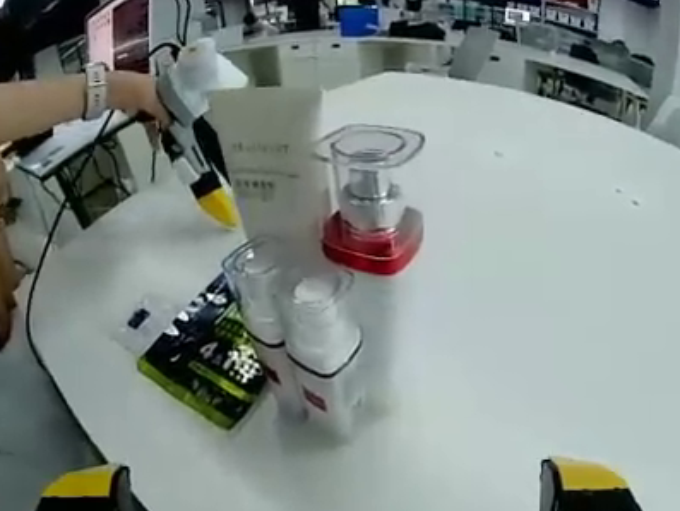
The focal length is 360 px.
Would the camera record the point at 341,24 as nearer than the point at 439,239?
No

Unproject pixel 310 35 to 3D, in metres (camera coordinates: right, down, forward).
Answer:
(-0.243, -1.955, 2.769)

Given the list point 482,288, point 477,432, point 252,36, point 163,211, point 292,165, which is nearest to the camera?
point 292,165

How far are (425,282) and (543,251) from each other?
138 mm

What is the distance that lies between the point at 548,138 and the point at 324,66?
234.5 cm

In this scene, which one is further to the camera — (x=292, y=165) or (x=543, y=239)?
(x=543, y=239)

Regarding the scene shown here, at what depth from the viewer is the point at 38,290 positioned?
1.211ft

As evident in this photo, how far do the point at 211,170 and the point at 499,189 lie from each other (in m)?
0.34

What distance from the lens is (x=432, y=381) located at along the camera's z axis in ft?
0.75

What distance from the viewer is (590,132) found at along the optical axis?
641 mm

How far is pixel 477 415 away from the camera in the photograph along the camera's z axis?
0.21 meters

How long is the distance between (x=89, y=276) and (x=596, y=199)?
670 mm

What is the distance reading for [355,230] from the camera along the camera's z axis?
14.6 cm

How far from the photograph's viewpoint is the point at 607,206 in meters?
0.40

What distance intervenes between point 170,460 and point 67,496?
0.514ft

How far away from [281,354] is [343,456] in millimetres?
83

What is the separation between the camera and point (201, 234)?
0.41m

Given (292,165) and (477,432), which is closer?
(292,165)

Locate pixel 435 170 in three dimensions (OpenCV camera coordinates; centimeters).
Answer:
(12.9, -11.8, 47.5)

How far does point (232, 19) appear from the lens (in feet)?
12.45

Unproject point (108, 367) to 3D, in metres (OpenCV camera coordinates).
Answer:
(-0.204, 0.091, 0.261)

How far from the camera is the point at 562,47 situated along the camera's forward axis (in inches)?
94.35

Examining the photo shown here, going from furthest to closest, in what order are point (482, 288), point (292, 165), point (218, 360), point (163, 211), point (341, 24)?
point (341, 24), point (163, 211), point (482, 288), point (218, 360), point (292, 165)
